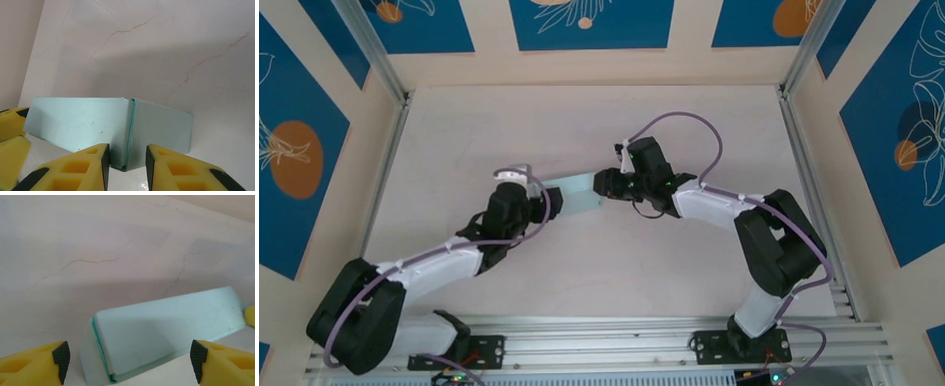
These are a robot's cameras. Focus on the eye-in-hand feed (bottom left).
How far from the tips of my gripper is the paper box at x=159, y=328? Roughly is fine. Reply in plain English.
roughly 3 cm
